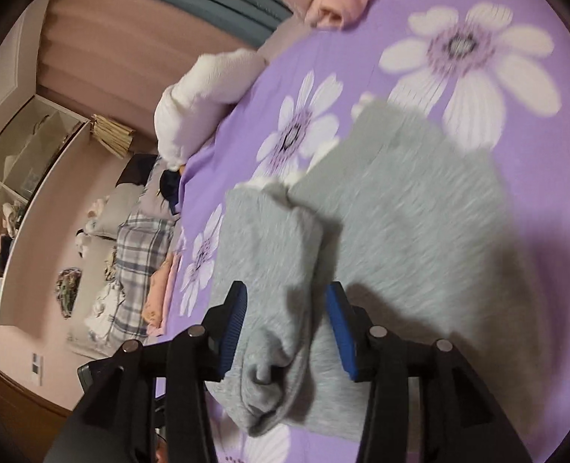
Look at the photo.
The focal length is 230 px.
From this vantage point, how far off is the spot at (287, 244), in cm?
15.7
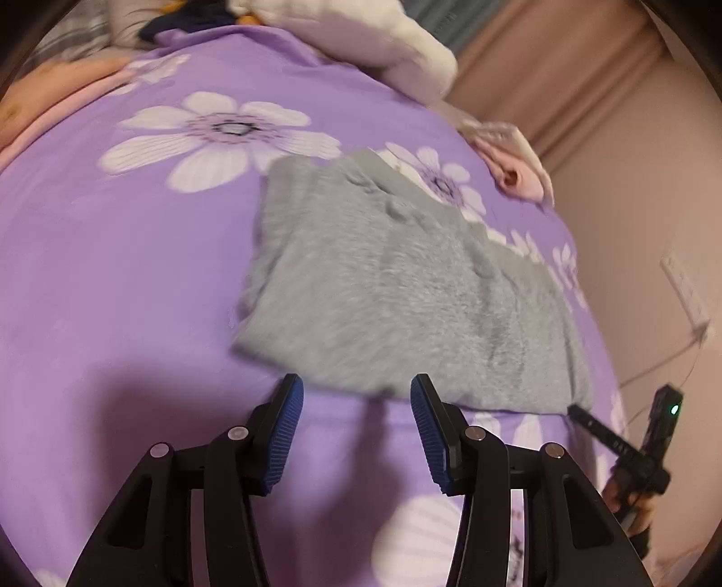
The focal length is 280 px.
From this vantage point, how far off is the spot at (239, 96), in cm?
27.3
